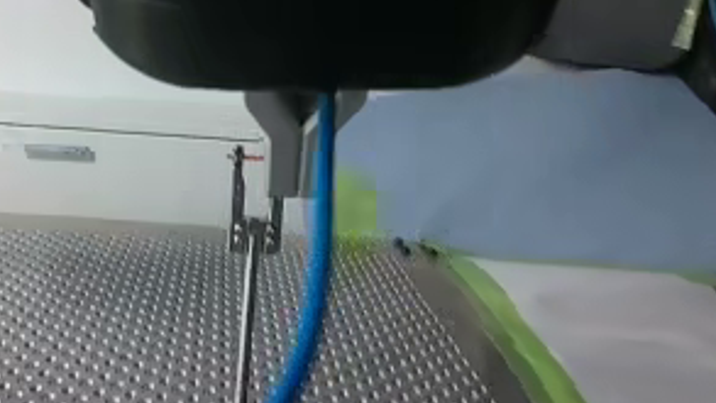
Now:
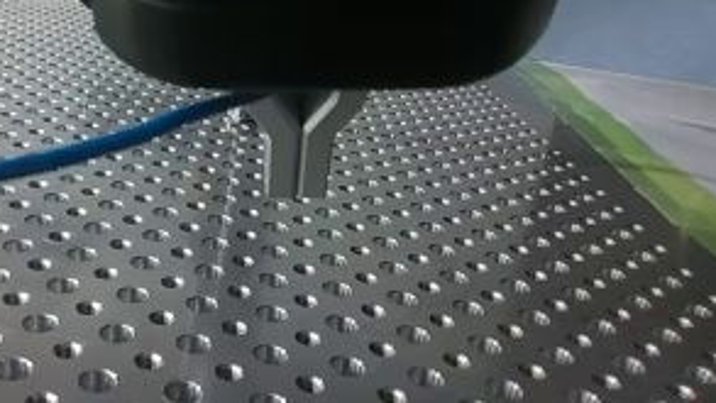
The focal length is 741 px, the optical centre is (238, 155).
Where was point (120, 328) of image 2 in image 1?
out of view
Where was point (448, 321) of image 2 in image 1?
out of view
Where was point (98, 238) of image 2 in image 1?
out of view
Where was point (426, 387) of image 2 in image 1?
out of view
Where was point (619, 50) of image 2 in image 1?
[547, 225]
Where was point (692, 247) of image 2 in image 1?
out of view
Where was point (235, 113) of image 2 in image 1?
out of view
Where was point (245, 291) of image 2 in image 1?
out of view
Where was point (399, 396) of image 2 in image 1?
out of view
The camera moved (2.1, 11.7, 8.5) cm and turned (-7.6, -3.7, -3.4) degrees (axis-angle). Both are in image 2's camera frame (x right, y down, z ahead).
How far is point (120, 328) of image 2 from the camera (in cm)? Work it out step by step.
Same point in image 1: out of view, so can't triangulate
Estimated depth ≈ 19.4 cm
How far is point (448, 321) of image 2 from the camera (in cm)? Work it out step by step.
Same point in image 1: out of view, so can't triangulate
Estimated depth ≈ 22.0 cm
